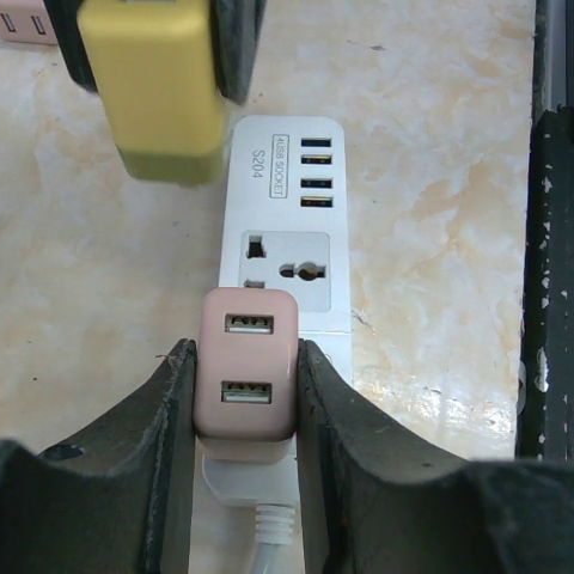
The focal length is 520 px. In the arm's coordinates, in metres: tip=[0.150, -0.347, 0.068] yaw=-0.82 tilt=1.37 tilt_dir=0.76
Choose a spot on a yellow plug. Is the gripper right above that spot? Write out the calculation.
Yellow plug: at (145, 36)
Where the gripper would land: (247, 354)
Error right in the image ~ -0.015 m
Error up in the image ~ 0.033 m
Image right, in the arm's axes = (cos(yaw), sin(yaw)) = (cos(-0.82), sin(-0.82)) = (0.682, -0.731)
Image up, in the arm's axes = (-sin(yaw), cos(yaw)) = (0.731, 0.682)
Move = error right * image right + error up * image up = -0.015 * (0.682, -0.731) + 0.033 * (0.731, 0.682) = (0.014, 0.033) m
Target = tip + move = (0.150, -0.347) + (0.014, 0.033) = (0.164, -0.314) m
Length of the move = sqrt(0.014**2 + 0.033**2) = 0.036 m
Lined up (within 0.02 m)? 0.036 >= 0.02, so no
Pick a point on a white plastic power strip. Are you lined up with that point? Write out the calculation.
White plastic power strip: at (286, 202)
Where the gripper would land: (247, 354)
Error right in the image ~ 0.014 m
Error up in the image ~ 0.074 m
Image right, in the arm's axes = (cos(yaw), sin(yaw)) = (cos(-0.82), sin(-0.82)) = (0.682, -0.731)
Image up, in the arm's axes = (-sin(yaw), cos(yaw)) = (0.731, 0.682)
Move = error right * image right + error up * image up = 0.014 * (0.682, -0.731) + 0.074 * (0.731, 0.682) = (0.064, 0.040) m
Target = tip + move = (0.150, -0.347) + (0.064, 0.040) = (0.214, -0.307) m
Length of the move = sqrt(0.064**2 + 0.040**2) = 0.075 m
Lined up (within 0.02 m)? 0.075 >= 0.02, so no
